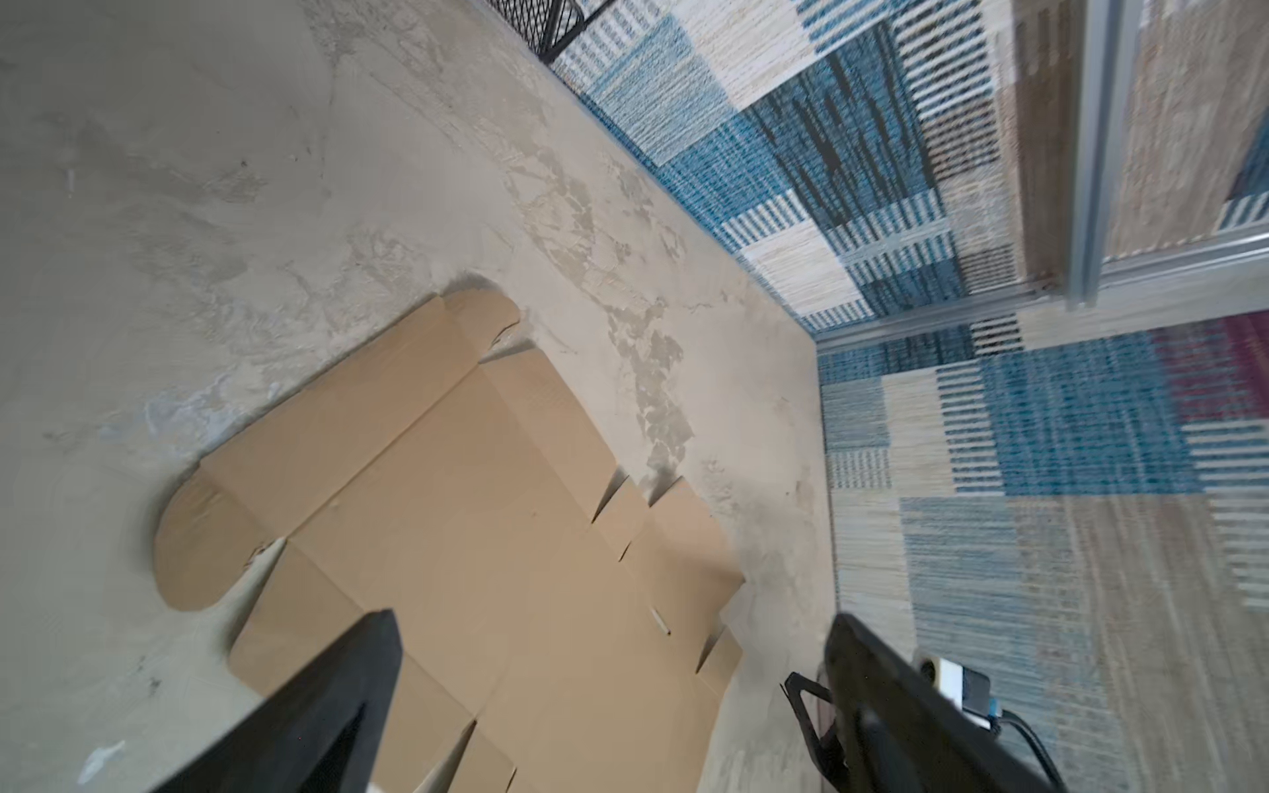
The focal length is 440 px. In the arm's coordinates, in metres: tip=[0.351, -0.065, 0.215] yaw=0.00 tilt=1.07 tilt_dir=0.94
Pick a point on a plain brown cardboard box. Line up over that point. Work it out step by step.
Plain brown cardboard box: at (429, 472)
Spot straight below the gripper: (324, 583)
Error right in the picture ≈ 0.045 m
Error up in the picture ≈ 0.056 m
Picture right, in the arm's axes = (cos(yaw), sin(yaw)) = (cos(0.00), sin(0.00)) = (1.000, 0.000)
Picture up, in the arm's axes = (-sin(yaw), cos(yaw)) = (0.000, 1.000)
Move = error right × picture right + error up × picture up = 0.045 × (1.000, 0.000) + 0.056 × (0.000, 1.000) = (0.045, 0.056) m
New position = tip + move = (0.351, -0.065) + (0.045, 0.056) = (0.396, -0.009) m
Length of the move = √(0.045² + 0.056²) = 0.072 m
Lined up already (within 0.02 m)? 0.072 ≥ 0.02, so no
